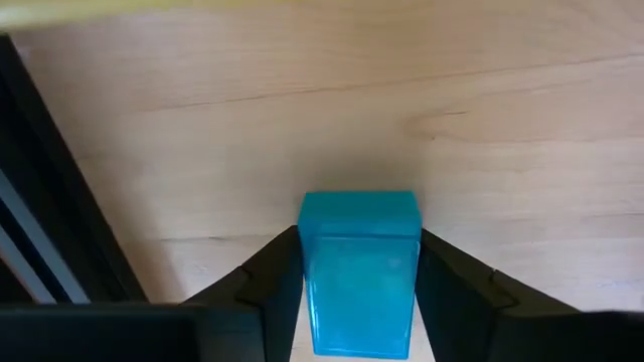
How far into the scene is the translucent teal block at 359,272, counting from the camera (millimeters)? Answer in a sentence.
Its depth is about 96 millimeters.
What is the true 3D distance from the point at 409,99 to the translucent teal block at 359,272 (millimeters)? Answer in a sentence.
They're about 51 millimeters apart.
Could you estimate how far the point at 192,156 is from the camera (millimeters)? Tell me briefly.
101 millimeters.
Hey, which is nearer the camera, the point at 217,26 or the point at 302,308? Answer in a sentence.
That would be the point at 217,26.
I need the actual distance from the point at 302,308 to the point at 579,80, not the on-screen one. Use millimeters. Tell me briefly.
About 115 millimeters.
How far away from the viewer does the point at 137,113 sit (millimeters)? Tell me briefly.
About 95 millimeters from the camera.
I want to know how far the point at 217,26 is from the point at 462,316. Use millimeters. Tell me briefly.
approx 90 millimeters
